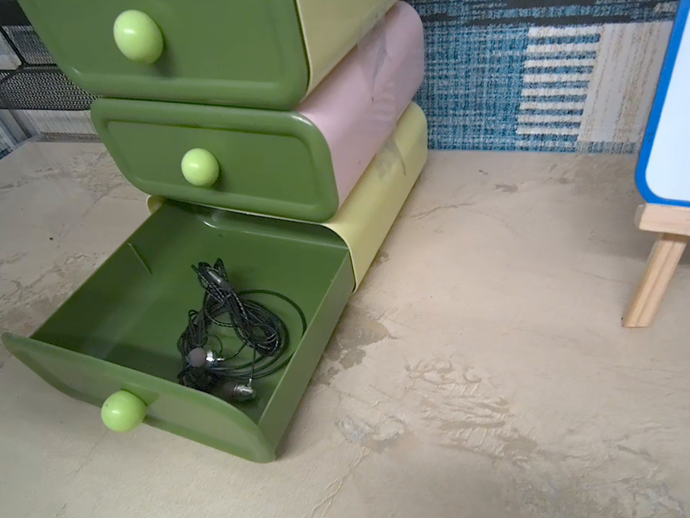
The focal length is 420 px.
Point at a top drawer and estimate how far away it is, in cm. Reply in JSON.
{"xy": [176, 22], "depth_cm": 23.2}
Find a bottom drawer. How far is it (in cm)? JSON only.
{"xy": [105, 344], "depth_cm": 34.7}
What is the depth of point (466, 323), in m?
0.329
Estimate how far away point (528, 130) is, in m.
0.501
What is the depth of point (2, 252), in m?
0.473
